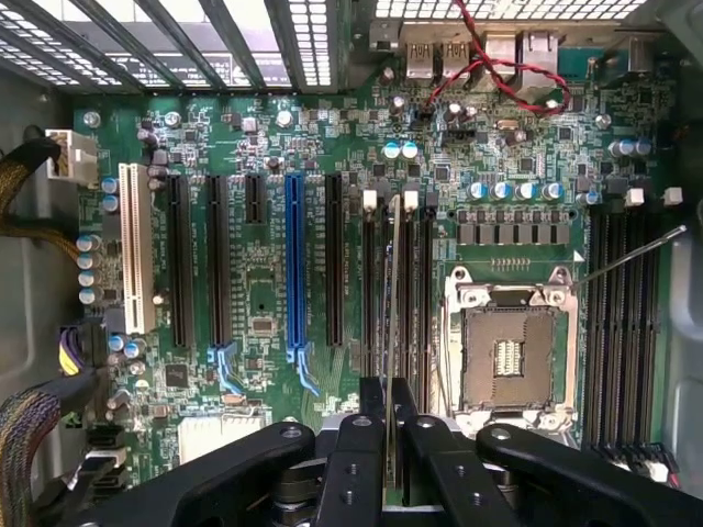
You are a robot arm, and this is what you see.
Farther one, the spot at (472, 464) or the spot at (459, 235)? Answer: Given the spot at (472, 464) and the spot at (459, 235), the farther one from the lens is the spot at (459, 235).
Which of the CPU socket seen at (506, 356) and the spot at (90, 47) is the camera farther from? Answer: Depth comparison of the CPU socket seen at (506, 356) and the spot at (90, 47): the farther is the CPU socket seen at (506, 356).
How far is the spot at (605, 23) from where the picture was taken? A rough figure will do. Answer: The camera is separated from the spot at (605, 23) by 19 centimeters.
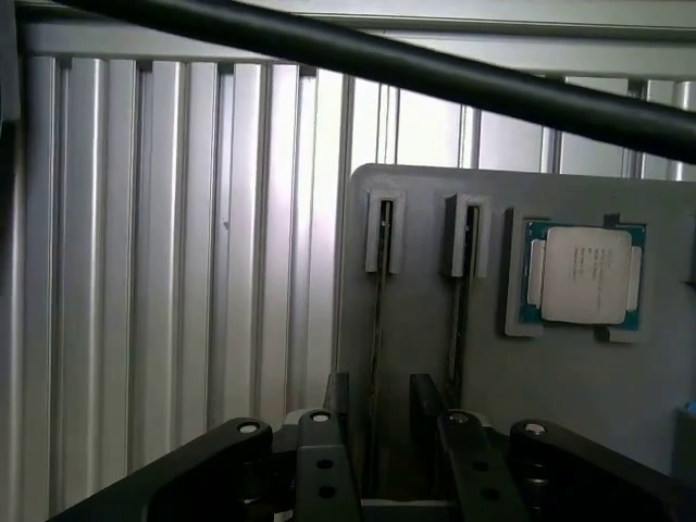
Farther one, the processor seen at (585, 274) or the spot at (74, 437)? Answer: Given the processor seen at (585, 274) and the spot at (74, 437), the farther one from the lens is the spot at (74, 437).
How far is the grey fixture seen at (566, 381) from where the picture was taken? A rough figure will do. Answer: The camera is separated from the grey fixture seen at (566, 381) by 20 centimeters.
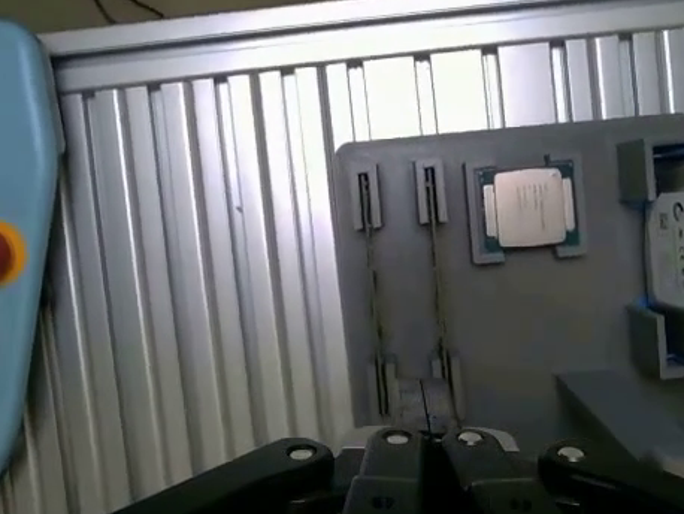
Farther one, the spot at (405, 504) or the gray holder seen at (526, 329)? Answer: Given the spot at (405, 504) and the gray holder seen at (526, 329), the farther one from the lens is the gray holder seen at (526, 329).
How far is the processor chip seen at (526, 205) from where the picture was taken? A rough figure will do. Answer: The camera is separated from the processor chip seen at (526, 205) by 32 centimeters.
